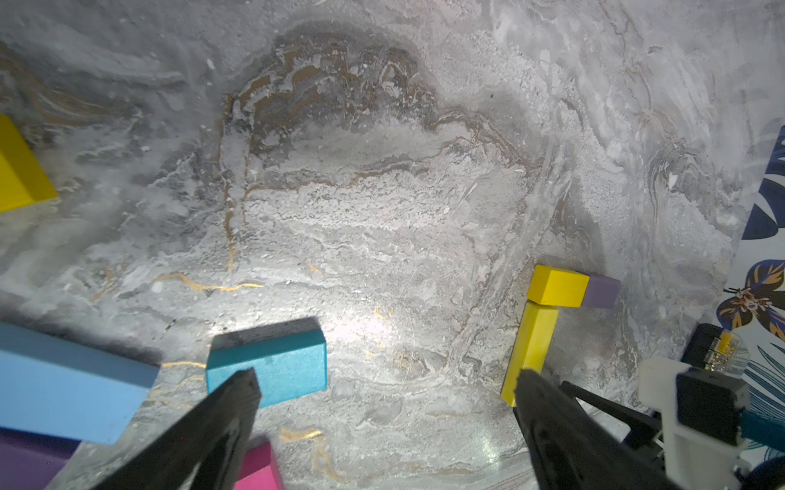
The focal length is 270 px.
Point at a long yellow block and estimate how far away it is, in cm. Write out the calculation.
Location: (557, 288)
Endpoints: (554, 305), (561, 269)
Size in pixels = √((561 - 554)² + (305 - 269)²) = 37 px
Actual size ≈ 3.1 cm
Depth = focal length × actual size / size in pixels = 270 × 3.1 / 37 = 22.6 cm
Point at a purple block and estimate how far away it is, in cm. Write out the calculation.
Location: (603, 288)
Endpoints: (599, 307), (604, 276)
Size in pixels = √((604 - 599)² + (307 - 276)²) = 31 px
Actual size ≈ 3.0 cm
Depth = focal length × actual size / size in pixels = 270 × 3.0 / 31 = 26.1 cm
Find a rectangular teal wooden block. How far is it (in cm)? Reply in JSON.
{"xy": [287, 361], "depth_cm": 14.9}
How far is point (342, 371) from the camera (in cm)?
18.2
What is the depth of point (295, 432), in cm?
17.6
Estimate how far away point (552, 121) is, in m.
0.217
